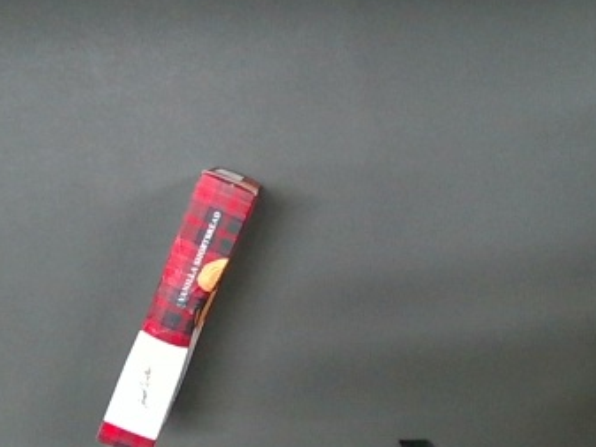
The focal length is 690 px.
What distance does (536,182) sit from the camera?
0.56m

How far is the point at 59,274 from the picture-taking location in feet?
1.80

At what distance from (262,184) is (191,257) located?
10.3 cm

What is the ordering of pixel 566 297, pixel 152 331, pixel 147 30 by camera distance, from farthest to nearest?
pixel 566 297 > pixel 147 30 > pixel 152 331

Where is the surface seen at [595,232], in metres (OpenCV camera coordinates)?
(0.235, 0.007, 0.566)

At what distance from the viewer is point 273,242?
1.823 feet

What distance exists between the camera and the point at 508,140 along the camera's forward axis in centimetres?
55.4

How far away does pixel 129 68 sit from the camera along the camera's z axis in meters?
0.53

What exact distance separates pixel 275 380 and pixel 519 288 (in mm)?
211

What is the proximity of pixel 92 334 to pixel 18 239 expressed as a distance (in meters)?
0.10

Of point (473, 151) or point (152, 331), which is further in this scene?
point (473, 151)

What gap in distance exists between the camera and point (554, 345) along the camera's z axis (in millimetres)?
574

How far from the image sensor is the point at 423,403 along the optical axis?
1.894 feet

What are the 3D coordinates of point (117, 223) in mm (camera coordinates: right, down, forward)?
(-147, 0, 548)

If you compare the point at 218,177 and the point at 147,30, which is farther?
the point at 147,30

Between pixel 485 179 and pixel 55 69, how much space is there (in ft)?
1.15

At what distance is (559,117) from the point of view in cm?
55.4

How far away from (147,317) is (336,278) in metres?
0.16

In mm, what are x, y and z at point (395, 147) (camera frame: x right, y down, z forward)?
(76, -60, 550)

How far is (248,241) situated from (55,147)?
0.566 ft

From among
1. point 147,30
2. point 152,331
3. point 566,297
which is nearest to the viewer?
point 152,331

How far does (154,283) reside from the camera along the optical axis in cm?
55.5

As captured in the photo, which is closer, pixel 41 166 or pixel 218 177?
pixel 218 177
